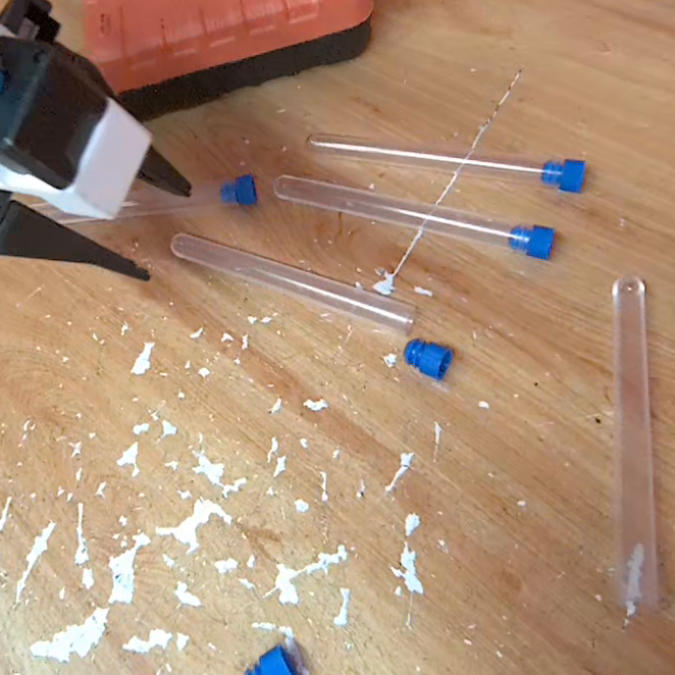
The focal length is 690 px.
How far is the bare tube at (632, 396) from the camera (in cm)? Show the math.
Actual size ≈ 14.9 cm
Edge pixels: (629, 279), (640, 606)
Size in pixels = sqrt((640 - 629)^2 + (606 - 279)^2) = 327 px
Distance = focal length * actual size / size in pixels = 690 * 14.9 / 327 = 31.4 cm
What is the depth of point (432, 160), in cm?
41.4
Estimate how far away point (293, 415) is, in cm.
35.2
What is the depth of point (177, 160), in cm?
45.9
